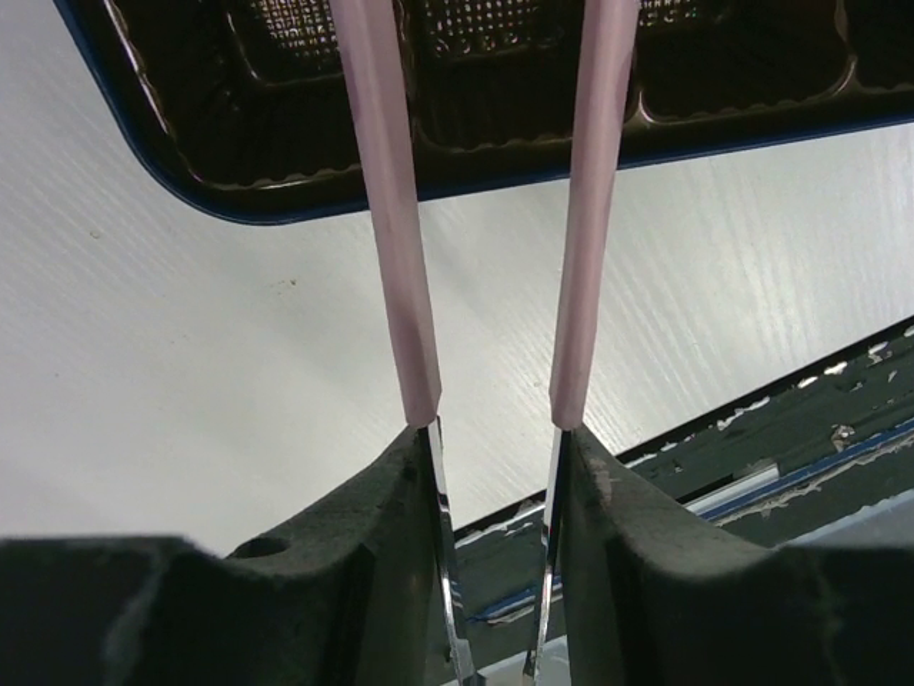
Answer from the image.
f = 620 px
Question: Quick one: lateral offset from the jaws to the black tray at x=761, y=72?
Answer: 5.5 cm right

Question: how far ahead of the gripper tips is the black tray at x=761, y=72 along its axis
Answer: approximately 4.3 cm

